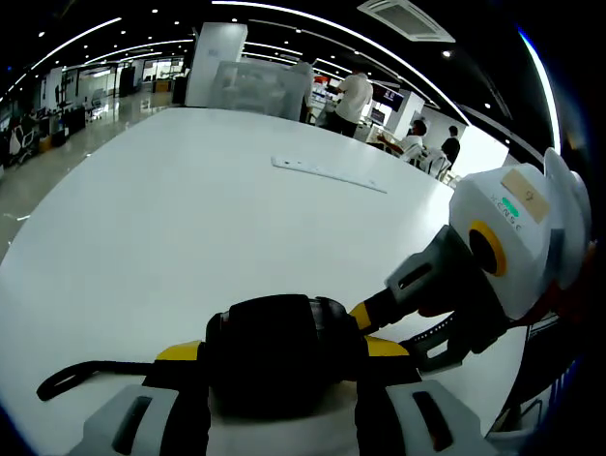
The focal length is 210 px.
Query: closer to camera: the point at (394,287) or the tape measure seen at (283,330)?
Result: The tape measure seen at (283,330).
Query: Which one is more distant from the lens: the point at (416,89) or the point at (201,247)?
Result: The point at (416,89).
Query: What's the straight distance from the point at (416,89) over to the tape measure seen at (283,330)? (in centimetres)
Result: Roughly 619.4cm.
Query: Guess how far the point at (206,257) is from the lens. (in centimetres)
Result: Roughly 17.5cm.
